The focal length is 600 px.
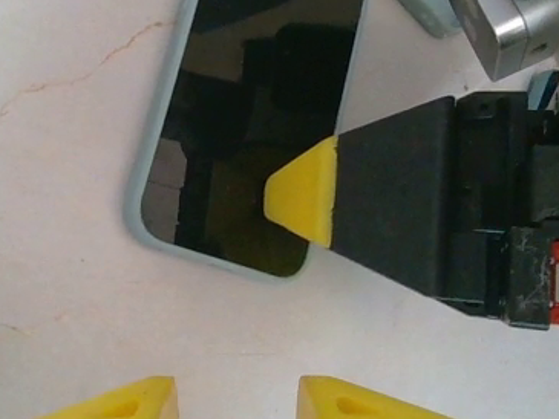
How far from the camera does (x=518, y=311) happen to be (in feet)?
0.490

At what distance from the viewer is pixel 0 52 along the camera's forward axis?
17.7cm

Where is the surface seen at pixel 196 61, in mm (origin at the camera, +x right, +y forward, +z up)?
(-29, 208, 52)

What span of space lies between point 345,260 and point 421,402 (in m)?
0.077

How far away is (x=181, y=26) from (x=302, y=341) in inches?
5.05

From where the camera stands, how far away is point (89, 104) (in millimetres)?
193

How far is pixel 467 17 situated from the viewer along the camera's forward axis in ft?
0.684

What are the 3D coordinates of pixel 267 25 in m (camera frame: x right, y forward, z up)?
(-0.005, 0.224, 0.069)

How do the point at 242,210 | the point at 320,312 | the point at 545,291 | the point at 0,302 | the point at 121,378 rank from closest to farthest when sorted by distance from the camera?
the point at 545,291 < the point at 0,302 < the point at 121,378 < the point at 242,210 < the point at 320,312

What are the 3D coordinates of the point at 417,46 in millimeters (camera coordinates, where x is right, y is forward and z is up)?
(64, 285, 77)

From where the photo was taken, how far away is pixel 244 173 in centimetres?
21.8

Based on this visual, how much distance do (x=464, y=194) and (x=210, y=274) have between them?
9.2 cm

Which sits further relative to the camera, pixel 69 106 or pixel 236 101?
pixel 236 101

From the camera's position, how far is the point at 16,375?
17.7 cm

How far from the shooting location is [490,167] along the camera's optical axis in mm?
173

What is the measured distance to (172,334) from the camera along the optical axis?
207 millimetres

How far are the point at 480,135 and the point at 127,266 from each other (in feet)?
0.384

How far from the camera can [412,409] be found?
81 mm

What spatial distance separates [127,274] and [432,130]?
10.7 cm

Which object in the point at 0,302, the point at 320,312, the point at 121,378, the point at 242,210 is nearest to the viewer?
the point at 0,302

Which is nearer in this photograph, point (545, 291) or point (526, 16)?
point (545, 291)

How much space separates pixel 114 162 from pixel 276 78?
0.070 meters

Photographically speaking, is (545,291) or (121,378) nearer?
(545,291)
